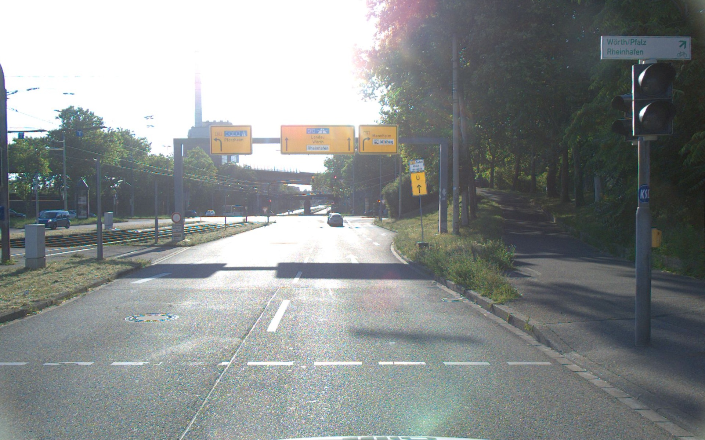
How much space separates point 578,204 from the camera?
41805mm

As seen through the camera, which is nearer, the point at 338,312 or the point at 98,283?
the point at 338,312

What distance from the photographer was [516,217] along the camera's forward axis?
153 feet

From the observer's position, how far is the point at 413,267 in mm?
18270

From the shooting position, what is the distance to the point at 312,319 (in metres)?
8.88

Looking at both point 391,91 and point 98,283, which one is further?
point 391,91

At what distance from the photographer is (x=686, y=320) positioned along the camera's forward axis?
772 centimetres

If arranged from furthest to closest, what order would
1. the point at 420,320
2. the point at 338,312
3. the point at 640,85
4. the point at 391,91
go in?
the point at 391,91 → the point at 640,85 → the point at 338,312 → the point at 420,320

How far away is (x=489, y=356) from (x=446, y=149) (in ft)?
99.1

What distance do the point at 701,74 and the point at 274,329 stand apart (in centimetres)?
910

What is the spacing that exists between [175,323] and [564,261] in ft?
38.3

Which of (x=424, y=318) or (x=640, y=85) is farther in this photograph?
(x=640, y=85)

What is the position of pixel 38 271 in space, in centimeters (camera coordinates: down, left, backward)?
(140, 849, -1571)

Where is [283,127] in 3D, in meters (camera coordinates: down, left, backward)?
(-5.09, 4.52, -35.66)

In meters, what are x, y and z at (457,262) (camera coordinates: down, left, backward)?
(1.04, -2.34, -13.96)

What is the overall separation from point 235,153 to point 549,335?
30.2 m

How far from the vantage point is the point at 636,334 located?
7100mm

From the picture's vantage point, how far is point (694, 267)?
12286mm

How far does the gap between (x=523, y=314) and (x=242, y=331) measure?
3.98 meters

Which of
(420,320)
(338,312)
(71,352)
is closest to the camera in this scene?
(71,352)

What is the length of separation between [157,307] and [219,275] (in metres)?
5.34

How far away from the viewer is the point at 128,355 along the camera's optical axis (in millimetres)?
6598

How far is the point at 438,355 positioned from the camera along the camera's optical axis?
261 inches
